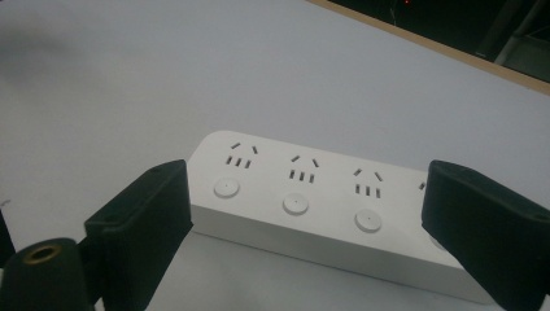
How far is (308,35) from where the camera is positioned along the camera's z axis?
410mm

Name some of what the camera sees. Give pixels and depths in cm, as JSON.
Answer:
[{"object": "strip", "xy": [324, 214], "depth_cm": 16.0}, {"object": "round button", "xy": [295, 202], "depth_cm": 16.1}]

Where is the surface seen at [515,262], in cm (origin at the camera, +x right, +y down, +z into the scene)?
(5.8, 2.5, 6.7)

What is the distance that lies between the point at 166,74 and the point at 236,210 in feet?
0.718

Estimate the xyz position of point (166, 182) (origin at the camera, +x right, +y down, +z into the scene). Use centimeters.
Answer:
(-3.0, 0.7, 7.8)

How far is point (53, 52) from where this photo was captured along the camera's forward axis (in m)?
0.325

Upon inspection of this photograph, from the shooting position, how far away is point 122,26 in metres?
0.392

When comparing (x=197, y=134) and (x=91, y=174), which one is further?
(x=197, y=134)

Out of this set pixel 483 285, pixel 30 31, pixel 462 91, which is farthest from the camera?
pixel 30 31

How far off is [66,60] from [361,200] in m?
0.350

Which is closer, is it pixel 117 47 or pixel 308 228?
pixel 308 228

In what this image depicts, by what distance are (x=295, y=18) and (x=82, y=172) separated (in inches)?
15.22

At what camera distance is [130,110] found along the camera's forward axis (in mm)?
261

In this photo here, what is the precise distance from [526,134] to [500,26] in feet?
4.695

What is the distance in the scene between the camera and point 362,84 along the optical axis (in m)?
0.323

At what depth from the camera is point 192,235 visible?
7.00 inches

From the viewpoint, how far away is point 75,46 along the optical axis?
34.1cm

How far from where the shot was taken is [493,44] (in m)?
1.363
